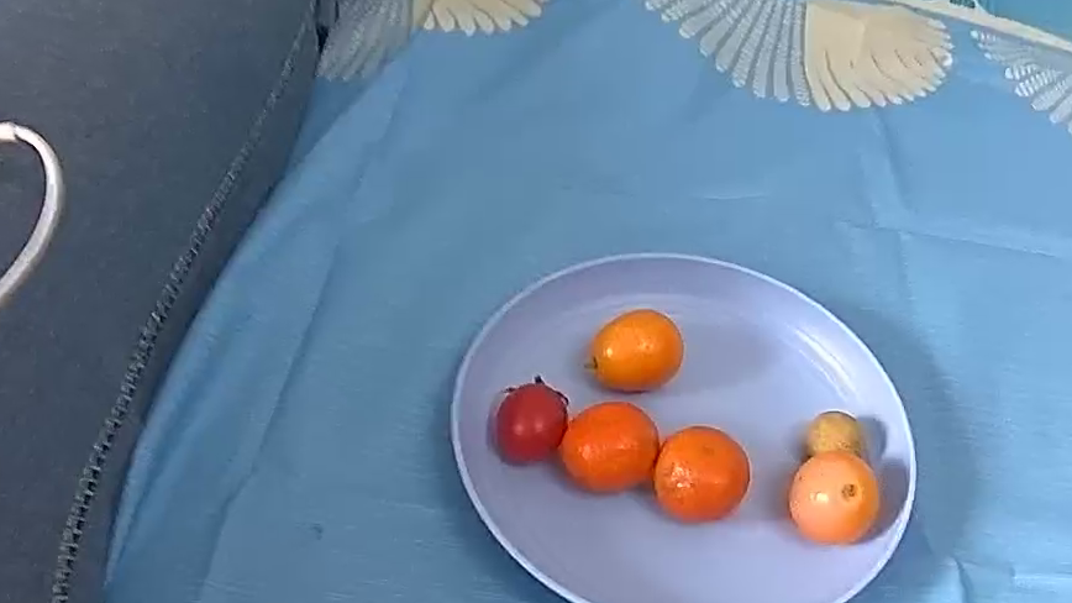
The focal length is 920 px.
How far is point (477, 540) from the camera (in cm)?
36.4
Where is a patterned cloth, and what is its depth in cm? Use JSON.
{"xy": [873, 155], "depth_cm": 50.6}
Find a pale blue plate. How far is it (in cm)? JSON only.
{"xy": [736, 599], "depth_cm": 34.1}
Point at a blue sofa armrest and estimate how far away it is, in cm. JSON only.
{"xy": [153, 24], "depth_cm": 38.6}
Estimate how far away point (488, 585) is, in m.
0.352
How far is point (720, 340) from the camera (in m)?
0.415
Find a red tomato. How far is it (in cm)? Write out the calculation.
Pixel: (529, 421)
Opposite edges: (529, 383), (529, 463)
Apparent size = 463 − 383 = 80 px
Physical size ≈ 3.3 cm
Depth = focal length × physical size ÷ apparent size = 920 × 3.3 ÷ 80 = 38.0 cm
